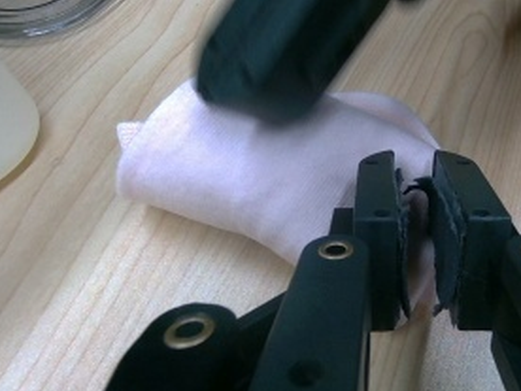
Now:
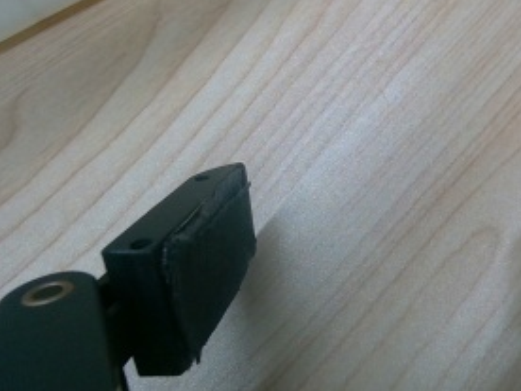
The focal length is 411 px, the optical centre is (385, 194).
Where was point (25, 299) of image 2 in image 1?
on the gripper
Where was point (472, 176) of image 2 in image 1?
out of view
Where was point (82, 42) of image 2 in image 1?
out of view
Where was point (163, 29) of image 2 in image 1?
out of view
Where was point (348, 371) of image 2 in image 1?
out of view
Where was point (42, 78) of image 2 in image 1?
out of view
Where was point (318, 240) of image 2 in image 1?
out of view
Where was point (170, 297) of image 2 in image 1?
on the gripper
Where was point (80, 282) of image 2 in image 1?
on the gripper
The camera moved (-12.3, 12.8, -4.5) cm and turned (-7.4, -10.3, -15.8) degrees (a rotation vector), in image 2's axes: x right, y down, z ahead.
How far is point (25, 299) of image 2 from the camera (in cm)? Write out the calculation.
Match in image 1: it moves with the camera, so can't triangulate
Depth by eye ≈ 5.6 cm
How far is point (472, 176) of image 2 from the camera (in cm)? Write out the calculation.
Match in image 1: out of view, so can't triangulate
Depth by eye ≈ 10.9 cm
